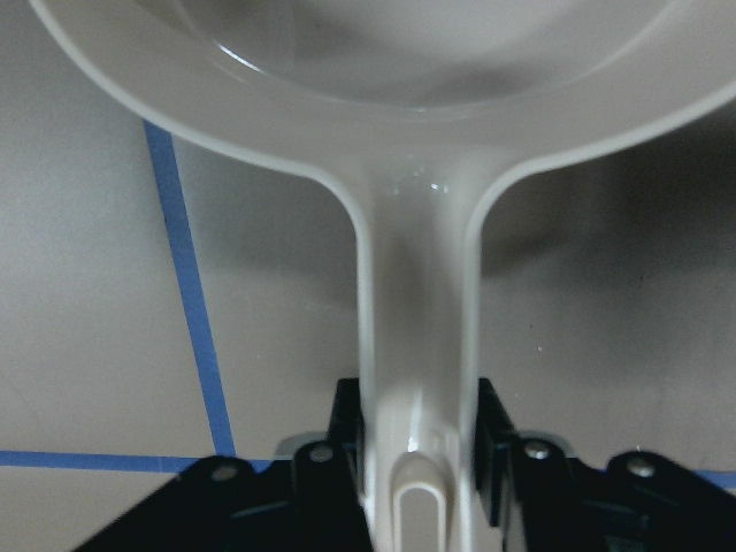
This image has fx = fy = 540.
At what distance from the camera does the spot at pixel [489, 267] appear, in centimetres? Just the number. Answer: 20.2
Say the depth of the spot at pixel [577, 20]. Measure in centimetres. Just the number. Answer: 16.5
How far from the camera would you say the spot at pixel [342, 324] is, in centimetres? Just the number. Answer: 21.7
Is the gap between the camera and the spot at pixel [430, 202] smaller than 10 centimetres? True or false? Answer: false
